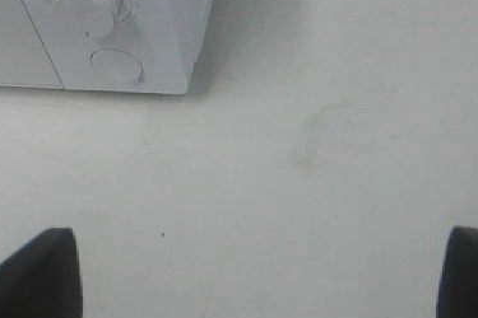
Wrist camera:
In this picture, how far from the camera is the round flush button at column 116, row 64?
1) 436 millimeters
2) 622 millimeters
1
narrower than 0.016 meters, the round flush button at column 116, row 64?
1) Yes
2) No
2
